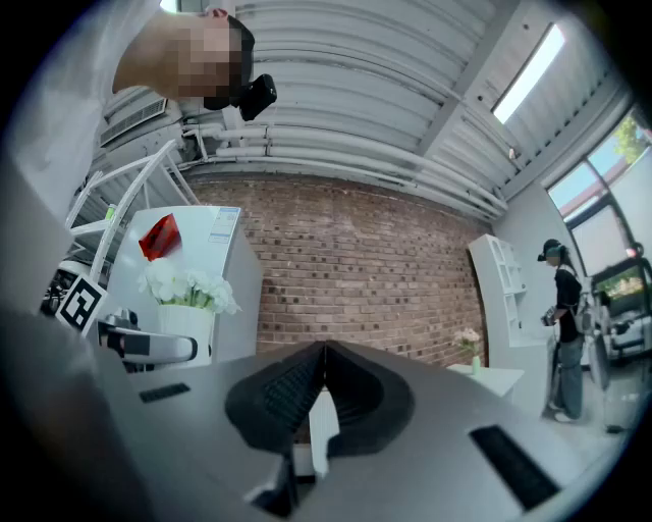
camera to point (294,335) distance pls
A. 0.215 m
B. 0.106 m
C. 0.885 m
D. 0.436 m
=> C
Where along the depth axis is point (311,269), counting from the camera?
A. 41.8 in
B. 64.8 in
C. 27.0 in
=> A
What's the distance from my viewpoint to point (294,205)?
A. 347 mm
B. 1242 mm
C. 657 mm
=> B
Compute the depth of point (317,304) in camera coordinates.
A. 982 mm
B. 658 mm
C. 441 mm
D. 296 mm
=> A
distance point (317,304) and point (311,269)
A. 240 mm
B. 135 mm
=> A
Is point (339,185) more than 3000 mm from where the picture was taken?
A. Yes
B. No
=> B
